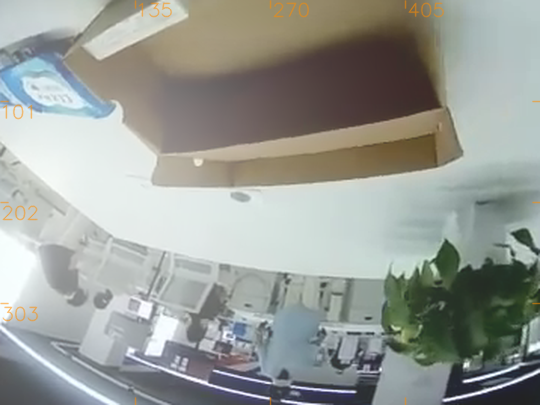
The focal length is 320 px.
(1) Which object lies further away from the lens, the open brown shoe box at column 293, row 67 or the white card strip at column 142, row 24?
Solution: open brown shoe box
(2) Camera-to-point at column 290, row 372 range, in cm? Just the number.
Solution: 246.1
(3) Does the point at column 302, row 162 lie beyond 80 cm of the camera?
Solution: no
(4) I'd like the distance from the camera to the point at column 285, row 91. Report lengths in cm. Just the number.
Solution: 29.3
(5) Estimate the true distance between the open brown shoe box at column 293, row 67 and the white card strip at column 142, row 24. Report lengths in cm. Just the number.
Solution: 15.8
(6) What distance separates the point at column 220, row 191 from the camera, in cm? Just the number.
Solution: 59.9
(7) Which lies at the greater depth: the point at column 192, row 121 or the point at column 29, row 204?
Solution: point at column 29, row 204
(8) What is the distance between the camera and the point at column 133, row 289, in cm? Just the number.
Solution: 310.6
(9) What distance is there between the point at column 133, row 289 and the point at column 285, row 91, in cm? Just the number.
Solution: 331.7
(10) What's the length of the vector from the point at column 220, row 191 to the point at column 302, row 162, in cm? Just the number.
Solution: 22.4
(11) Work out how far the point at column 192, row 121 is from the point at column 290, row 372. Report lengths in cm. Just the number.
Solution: 265.9
